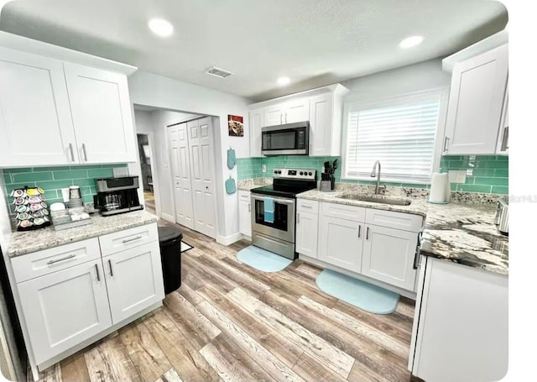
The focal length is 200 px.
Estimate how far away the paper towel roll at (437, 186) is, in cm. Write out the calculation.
Edges: (440, 172), (438, 203)
True span ≈ 31.2 cm
Apparent span = √((440 - 438)² + (203 - 172)²) = 31 px
Distance from the camera = focal length × true span / apparent span = 200 × 31.2 / 31 = 201.3 cm
